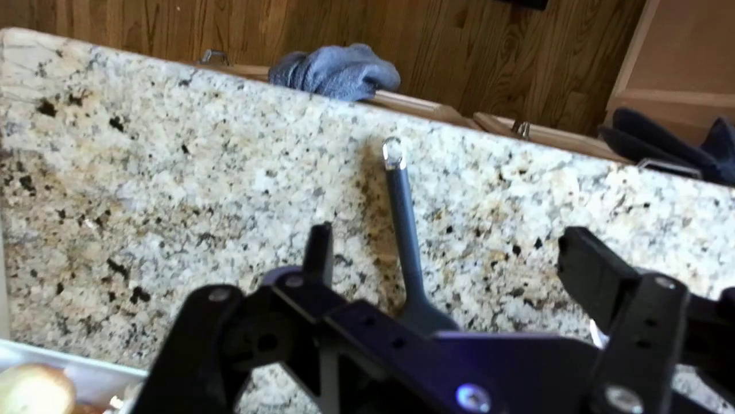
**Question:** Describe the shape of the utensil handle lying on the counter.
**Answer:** long and thin

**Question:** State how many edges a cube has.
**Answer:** twelve edges

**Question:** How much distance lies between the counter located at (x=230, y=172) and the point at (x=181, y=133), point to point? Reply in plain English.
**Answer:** 2.6 in or so.

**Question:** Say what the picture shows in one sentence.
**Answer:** A black robot gripper is above a speckled stone counter with a dark-handled utensil on it, with cloths hanging at the counter's edge and a wooden floor beyond.

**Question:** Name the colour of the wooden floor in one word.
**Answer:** brown

